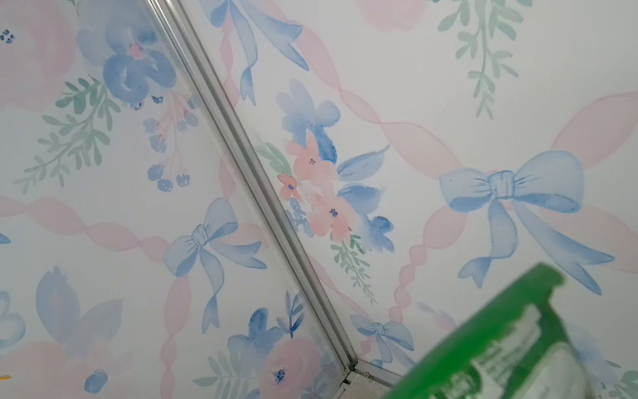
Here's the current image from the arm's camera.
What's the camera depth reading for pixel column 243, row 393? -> 69.4 cm
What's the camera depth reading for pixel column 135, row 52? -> 59.6 cm
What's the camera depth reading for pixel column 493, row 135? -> 40.3 cm
